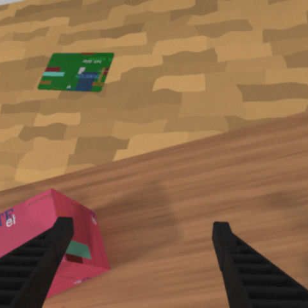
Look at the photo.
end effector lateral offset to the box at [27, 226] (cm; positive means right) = -7.9
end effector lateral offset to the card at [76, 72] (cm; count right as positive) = -8.9
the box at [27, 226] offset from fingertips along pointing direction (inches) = 1.8
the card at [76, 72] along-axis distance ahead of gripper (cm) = 23.3
